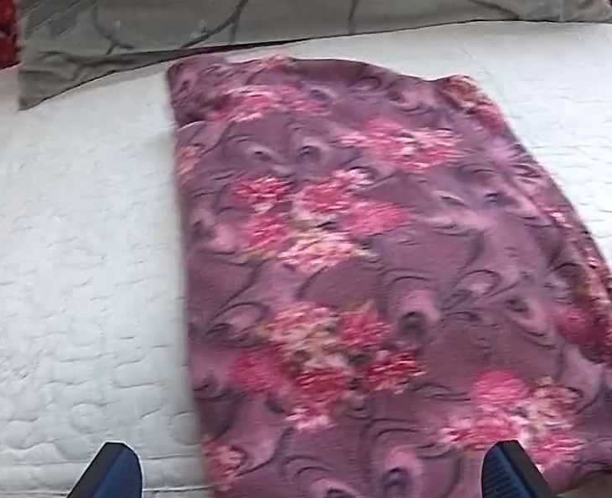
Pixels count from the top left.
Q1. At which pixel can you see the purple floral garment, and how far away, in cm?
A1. (387, 297), 22.8 cm

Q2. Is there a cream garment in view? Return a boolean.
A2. False

